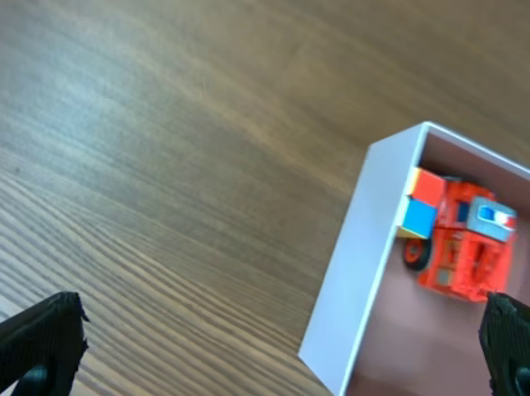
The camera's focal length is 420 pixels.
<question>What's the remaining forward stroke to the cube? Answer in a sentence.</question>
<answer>The remaining forward travel before the fingers are even with the cube is 8 inches.</answer>
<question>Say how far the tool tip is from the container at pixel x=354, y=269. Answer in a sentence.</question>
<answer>The Euclidean distance from the gripper fingertips to the container is 9 inches.</answer>
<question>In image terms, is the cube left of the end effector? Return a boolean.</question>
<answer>false</answer>
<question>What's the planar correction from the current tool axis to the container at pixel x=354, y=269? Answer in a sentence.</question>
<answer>The sideways and vertical offset from the gripper's axis to the container at pixel x=354, y=269 is 2 inches right and 5 inches down.</answer>
